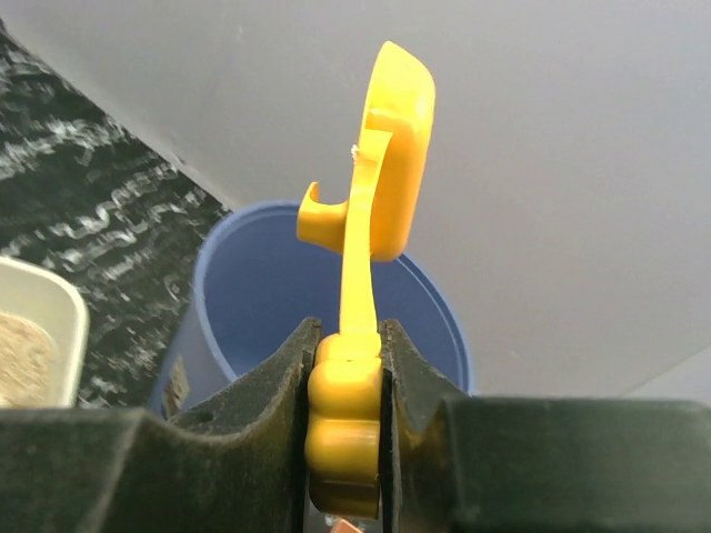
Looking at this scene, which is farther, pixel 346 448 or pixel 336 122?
pixel 336 122

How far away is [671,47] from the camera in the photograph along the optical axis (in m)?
0.517

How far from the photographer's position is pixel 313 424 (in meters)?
0.104

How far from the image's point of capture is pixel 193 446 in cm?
4.4

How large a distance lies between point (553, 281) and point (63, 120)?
2.517 ft

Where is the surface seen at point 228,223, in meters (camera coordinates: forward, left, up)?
(0.371, 0.096, 0.032)

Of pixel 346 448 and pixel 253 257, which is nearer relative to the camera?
pixel 346 448

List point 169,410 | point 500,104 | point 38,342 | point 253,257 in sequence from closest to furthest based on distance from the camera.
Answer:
point 169,410 < point 253,257 < point 38,342 < point 500,104

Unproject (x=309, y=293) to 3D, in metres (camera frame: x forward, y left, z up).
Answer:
(0.495, 0.047, -0.028)

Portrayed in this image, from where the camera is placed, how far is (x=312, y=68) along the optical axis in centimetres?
67.0

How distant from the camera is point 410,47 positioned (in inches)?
24.15

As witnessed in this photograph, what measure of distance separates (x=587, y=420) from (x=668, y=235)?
692 mm

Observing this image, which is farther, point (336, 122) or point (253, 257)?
point (336, 122)

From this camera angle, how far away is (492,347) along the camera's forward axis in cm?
78.0

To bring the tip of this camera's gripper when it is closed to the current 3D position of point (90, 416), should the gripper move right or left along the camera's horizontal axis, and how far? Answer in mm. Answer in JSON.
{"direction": "left", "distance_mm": 17}

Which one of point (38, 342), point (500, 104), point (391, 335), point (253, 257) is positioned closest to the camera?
point (391, 335)

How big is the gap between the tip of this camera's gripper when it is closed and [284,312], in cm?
36.2

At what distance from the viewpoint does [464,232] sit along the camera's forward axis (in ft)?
2.307

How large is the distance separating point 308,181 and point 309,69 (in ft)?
0.537

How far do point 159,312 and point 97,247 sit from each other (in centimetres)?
11.9

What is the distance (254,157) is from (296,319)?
1.159ft

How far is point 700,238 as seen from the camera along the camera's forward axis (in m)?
0.591

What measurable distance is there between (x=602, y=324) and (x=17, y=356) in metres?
0.725

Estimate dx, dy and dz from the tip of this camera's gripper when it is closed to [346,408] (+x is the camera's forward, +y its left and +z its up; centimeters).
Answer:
(-4.7, 0.0, -1.1)

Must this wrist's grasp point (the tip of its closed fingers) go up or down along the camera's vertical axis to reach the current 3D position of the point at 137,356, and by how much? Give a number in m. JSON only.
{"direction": "down", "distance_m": 0.085}

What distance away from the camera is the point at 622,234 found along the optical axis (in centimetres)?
62.3

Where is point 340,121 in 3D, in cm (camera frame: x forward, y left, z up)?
(69.0, 2.1, 20.6)
